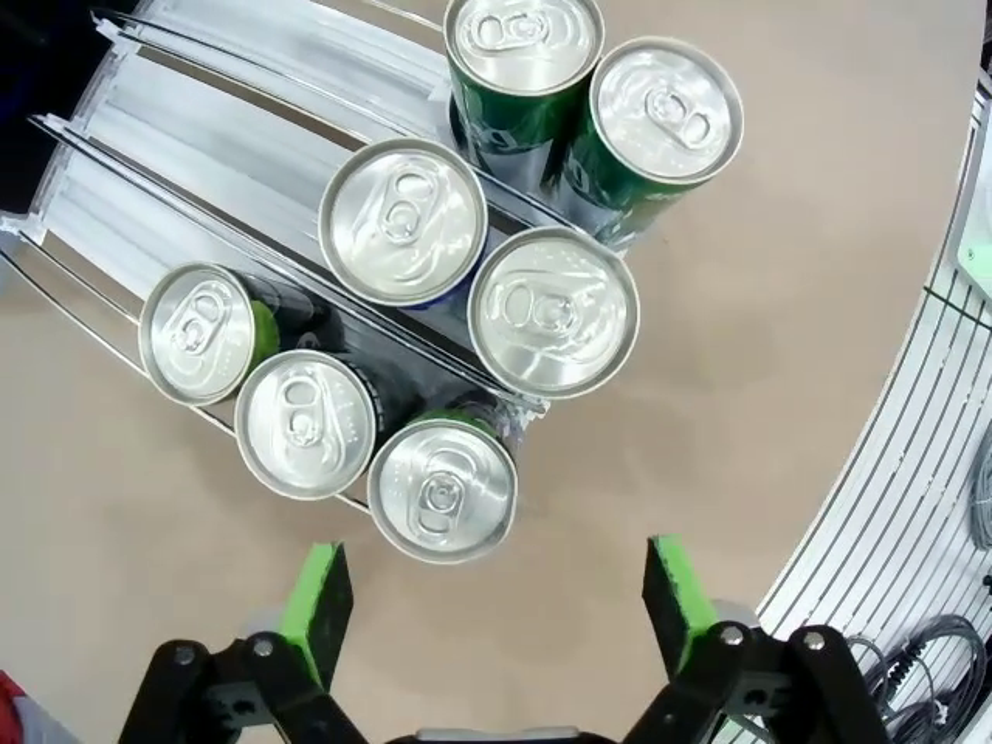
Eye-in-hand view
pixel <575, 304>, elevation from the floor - 142 mm
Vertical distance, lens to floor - 307 mm
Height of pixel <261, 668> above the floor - 223 mm
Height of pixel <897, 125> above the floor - 0 mm
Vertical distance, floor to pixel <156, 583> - 0 mm
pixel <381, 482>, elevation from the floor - 124 mm
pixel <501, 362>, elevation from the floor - 143 mm
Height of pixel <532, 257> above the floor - 142 mm
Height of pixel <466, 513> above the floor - 124 mm
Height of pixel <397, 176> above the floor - 141 mm
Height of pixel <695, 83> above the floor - 141 mm
